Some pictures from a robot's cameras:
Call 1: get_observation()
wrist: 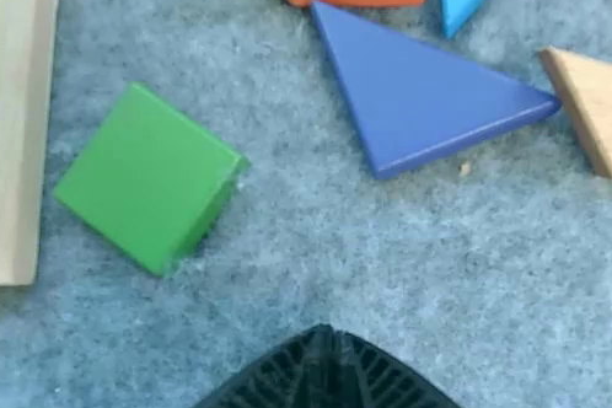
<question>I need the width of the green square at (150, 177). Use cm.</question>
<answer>Approximately 3.6 centimetres.</answer>
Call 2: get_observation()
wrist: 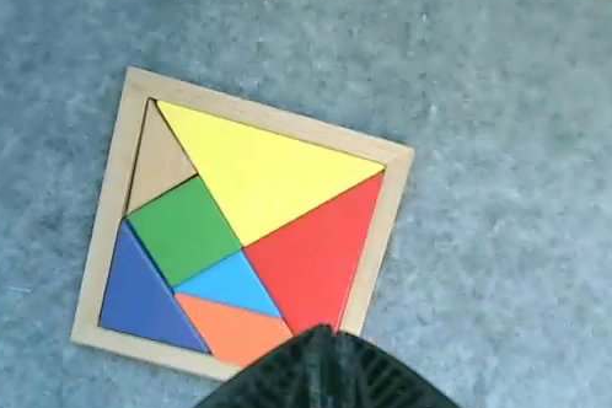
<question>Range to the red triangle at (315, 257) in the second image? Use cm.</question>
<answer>Approximately 23.5 centimetres.</answer>
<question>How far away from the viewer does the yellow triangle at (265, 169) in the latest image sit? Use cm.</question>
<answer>Approximately 22.8 centimetres.</answer>
